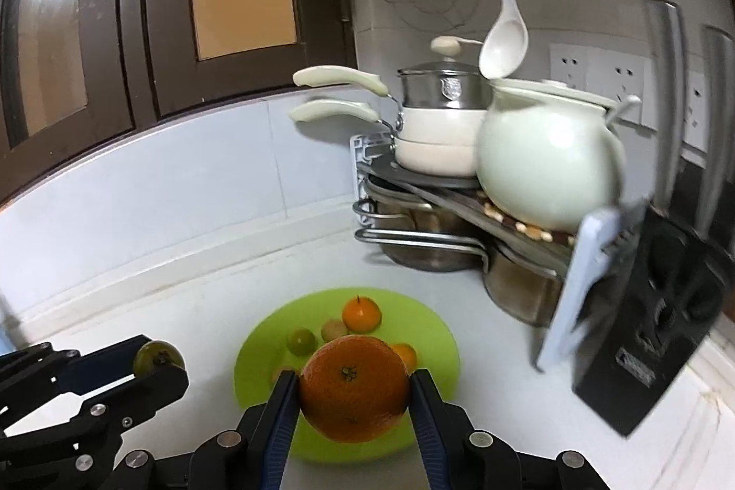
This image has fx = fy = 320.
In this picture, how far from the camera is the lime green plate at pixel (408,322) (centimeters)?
Approx. 35.0 centimeters
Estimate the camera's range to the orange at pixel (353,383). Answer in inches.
Approx. 4.1 inches
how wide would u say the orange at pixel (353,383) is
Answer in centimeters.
Approx. 3.8 centimeters
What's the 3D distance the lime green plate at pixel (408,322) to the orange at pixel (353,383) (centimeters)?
Approx. 25.3 centimeters
